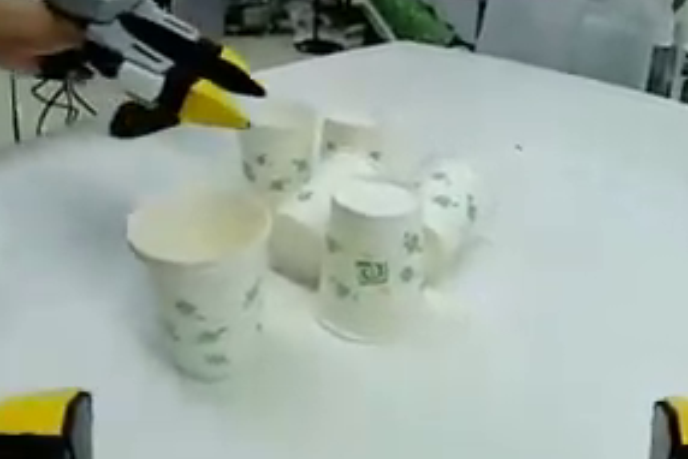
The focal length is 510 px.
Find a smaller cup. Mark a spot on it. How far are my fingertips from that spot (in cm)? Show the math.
Where the fingertips would meet: at (409, 366), depth ~ 12.8 cm
Smaller cup: at (277, 142), depth ~ 39.3 cm
Ahead = object depth - fingertip depth = 39.3 - 12.8 = 26.5 cm
Right of the fingertips ~ -8.1 cm
Down from the fingertips ~ -6.8 cm
Distance = sqrt(ahead**2 + right**2 + down**2) = sqrt(26.5**2 + (-8.1)**2 + (-6.8)**2) = 28.5 cm
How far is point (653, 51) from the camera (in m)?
1.031
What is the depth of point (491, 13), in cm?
127.3
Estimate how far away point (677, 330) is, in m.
0.307
